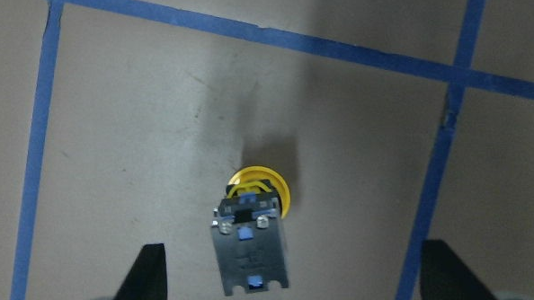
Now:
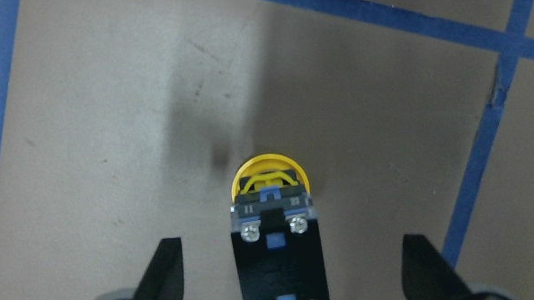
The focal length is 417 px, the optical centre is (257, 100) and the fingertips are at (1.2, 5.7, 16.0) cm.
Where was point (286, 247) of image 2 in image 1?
[253, 239]
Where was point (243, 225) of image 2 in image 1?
[222, 222]
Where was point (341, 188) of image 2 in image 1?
[317, 195]
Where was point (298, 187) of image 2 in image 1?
[271, 193]
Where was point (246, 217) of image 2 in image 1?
[225, 216]
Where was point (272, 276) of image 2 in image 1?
[243, 261]
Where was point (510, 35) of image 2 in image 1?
[457, 68]
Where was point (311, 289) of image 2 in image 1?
[273, 272]
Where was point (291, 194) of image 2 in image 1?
[263, 198]
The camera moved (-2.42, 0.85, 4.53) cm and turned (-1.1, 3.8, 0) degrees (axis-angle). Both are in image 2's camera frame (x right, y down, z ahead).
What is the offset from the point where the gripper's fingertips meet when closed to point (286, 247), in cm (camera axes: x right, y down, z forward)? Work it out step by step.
In image 1: (253, 239)
Lens distortion: small
Corrected for the turn = (253, 239) rotated by (1.1, -3.8, 0) degrees = (225, 231)
Shift in x = 225 - 286 = -61 px
Pixels from centre = 225 - 257 = -32 px
Depth = (focal length * move right - pixels from centre * move ahead) / shift = (417 * (-2.42) - (-32) * 4.53) / (-61) = (-1009.14 - (-144.96)) / (-61) = -864.18 / (-61) = 14.2 cm
Right of the camera = (x - centre x) * depth / focal length = (286 - 257) * 14.2 / 417 = 1.0 cm
Down from the camera = (y - centre y) * depth / focal length = (247 - 100) * 14.2 / 417 = 5.0 cm
From the fingertips = (right, down, depth) - fingertips = (1.0, 5.0, 14.2) - (1.2, 5.7, 16.0) = (-0.2, -0.7, -1.8) cm
Is that point where the fingertips would close? yes
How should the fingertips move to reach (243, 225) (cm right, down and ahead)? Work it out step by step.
In image 1: (222, 222)
Lens distortion: small
Corrected for the turn = (222, 222) rotated by (1.1, -3.8, 0) degrees = (194, 214)
Shift in x = 194 - 243 = -49 px
Pixels from centre = 194 - 257 = -63 px
Depth = (focal length * move right - pixels from centre * move ahead) / shift = (417 * (-2.42) - (-63) * 4.53) / (-49) = (-1009.14 - (-285.39)) / (-49) = -723.75 / (-49) = 14.8 cm
Right of the camera = (x - centre x) * depth / focal length = (243 - 257) * 14.8 / 417 = -0.5 cm
Down from the camera = (y - centre y) * depth / focal length = (225 - 100) * 14.8 / 417 = 4.4 cm
From the fingertips = (right, down, depth) - fingertips = (-0.5, 4.4, 14.8) - (1.2, 5.7, 16.0) = (-1.7, -1.3, -1.2) cm
Is that point where the fingertips would close? maybe
